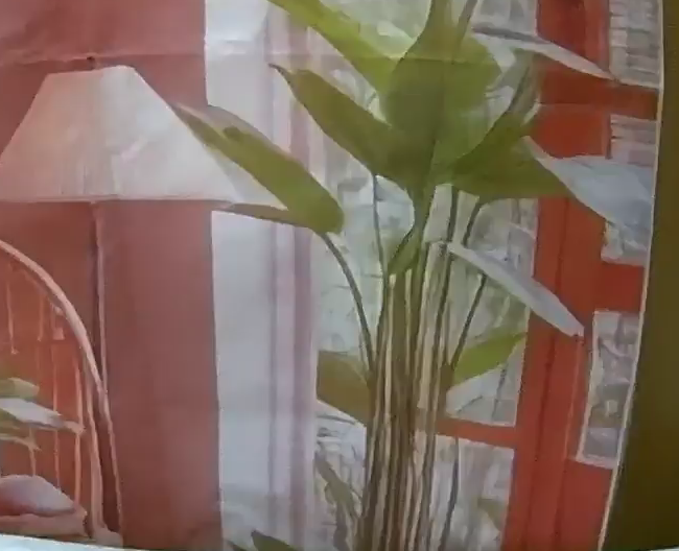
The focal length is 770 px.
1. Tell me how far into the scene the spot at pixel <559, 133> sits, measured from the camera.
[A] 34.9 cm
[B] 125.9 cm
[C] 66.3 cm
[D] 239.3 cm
[C]
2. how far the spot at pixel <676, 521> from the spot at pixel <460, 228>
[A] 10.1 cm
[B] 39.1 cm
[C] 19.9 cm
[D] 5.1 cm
[B]
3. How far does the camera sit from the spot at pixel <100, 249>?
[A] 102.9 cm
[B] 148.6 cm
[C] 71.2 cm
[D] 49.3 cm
[C]
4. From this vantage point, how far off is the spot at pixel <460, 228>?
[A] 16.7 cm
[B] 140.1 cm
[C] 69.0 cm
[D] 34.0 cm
[C]
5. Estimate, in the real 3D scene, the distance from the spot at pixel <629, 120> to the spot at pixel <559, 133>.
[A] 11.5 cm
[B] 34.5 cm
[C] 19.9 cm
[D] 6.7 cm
[D]
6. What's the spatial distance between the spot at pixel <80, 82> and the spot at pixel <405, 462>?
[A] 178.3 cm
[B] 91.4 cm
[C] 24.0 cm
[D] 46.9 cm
[D]
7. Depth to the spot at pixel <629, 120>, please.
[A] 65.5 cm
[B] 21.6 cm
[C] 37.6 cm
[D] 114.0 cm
[A]
